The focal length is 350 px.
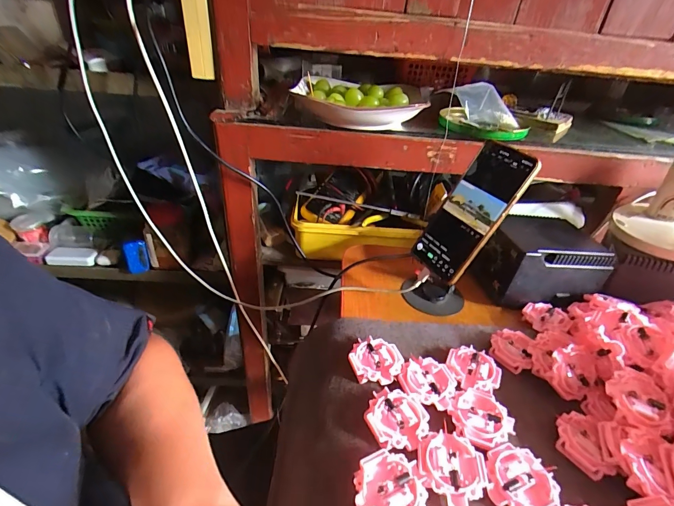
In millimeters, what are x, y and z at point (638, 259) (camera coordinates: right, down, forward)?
(394, 8, 463)

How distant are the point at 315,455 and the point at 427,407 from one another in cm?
11.0

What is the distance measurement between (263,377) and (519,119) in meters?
0.695

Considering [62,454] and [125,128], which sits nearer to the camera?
[62,454]

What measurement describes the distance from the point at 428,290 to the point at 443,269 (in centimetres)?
6.5

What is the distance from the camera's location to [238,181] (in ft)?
1.710

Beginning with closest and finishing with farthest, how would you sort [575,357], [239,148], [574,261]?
[575,357], [574,261], [239,148]

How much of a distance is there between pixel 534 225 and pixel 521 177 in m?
0.155

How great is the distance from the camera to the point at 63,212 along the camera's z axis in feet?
2.538

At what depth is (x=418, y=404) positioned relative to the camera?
1.059 ft

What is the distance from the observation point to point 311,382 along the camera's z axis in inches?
14.44

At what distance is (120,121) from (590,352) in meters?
1.118

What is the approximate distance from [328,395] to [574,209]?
19.56 inches

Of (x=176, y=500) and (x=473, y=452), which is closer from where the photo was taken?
(x=176, y=500)

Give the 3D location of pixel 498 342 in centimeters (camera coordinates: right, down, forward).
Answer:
(18.1, 10.0, 39.7)

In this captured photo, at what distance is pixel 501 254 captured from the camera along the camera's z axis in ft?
1.533

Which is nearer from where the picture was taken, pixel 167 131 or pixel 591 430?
pixel 591 430

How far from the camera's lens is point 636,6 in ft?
1.432

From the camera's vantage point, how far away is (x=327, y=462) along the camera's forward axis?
29.8 cm

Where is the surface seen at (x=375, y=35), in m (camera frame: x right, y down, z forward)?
(0.049, -0.278, 0.454)

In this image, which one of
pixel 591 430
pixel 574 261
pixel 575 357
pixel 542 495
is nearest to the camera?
pixel 542 495

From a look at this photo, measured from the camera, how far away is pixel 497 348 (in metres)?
0.391

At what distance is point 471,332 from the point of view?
427 millimetres
